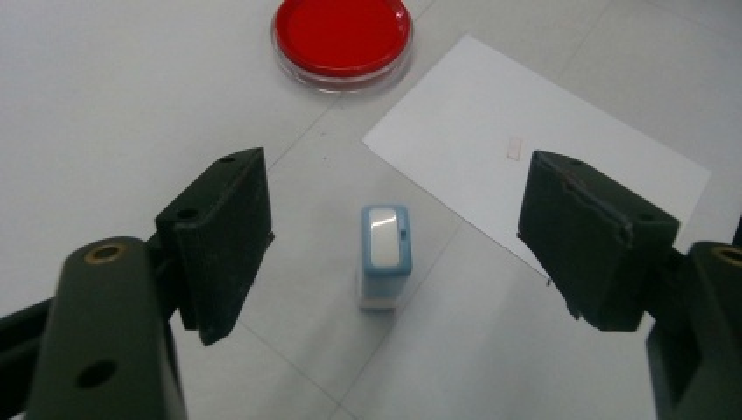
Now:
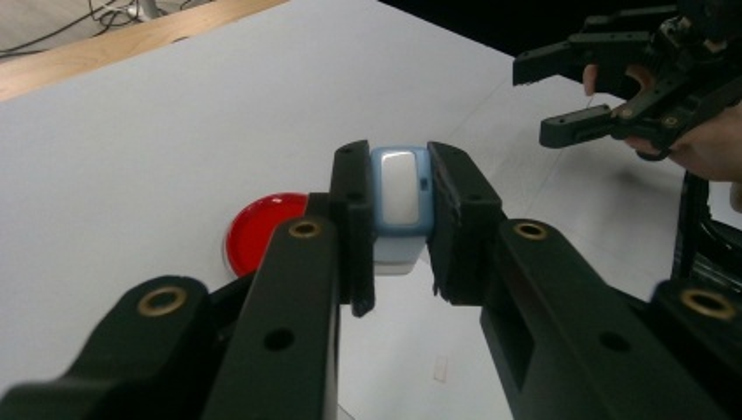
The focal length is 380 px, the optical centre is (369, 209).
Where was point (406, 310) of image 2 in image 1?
[474, 96]
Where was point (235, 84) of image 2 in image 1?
out of view
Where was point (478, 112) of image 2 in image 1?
out of view
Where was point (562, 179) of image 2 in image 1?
out of view
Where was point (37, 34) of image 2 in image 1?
out of view
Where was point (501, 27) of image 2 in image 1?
out of view
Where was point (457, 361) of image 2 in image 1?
[531, 141]
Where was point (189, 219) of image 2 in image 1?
[229, 19]
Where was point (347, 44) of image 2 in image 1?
out of view
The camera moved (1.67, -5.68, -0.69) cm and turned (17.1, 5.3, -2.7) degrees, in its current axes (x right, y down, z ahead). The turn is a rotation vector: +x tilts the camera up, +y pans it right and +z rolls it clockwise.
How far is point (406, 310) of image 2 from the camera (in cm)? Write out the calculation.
Match in image 1: (474, 96)
Lens distortion: small
Without the rotation = (474, 96) rotated by (-17.1, -5.3, 2.7) degrees = (436, 218)
Disparity in y = 218 − 310 = -92 px
Pixels from centre = 218 − 209 = 9 px
Depth = (focal length × move down − pixels from centre × move ahead) / disparity = (380 × (-5.68) − 9 × (-0.69)) / (-92) = (-2158.4 − (-6.21)) / (-92) = -2152.19 / (-92) = 23.4 cm
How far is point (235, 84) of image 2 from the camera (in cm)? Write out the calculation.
Match in image 1: out of view, so can't triangulate
Depth ≈ 37.3 cm
